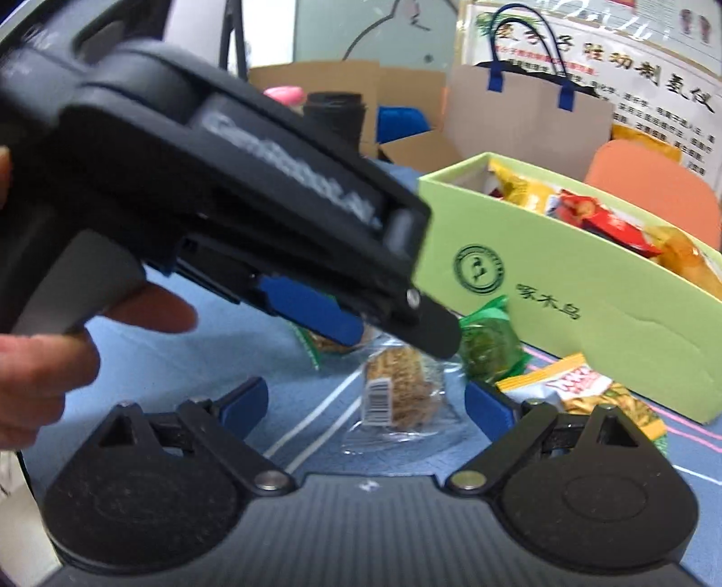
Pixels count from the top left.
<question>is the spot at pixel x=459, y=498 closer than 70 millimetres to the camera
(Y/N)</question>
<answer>Y</answer>
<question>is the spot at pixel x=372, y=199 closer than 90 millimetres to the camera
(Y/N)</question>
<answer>Y</answer>
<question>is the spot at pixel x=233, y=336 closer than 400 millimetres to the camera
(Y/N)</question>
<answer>Y</answer>
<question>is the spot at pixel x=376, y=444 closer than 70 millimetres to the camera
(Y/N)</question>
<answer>N</answer>
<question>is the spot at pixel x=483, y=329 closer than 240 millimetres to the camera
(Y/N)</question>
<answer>Y</answer>
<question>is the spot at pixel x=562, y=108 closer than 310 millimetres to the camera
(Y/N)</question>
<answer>N</answer>
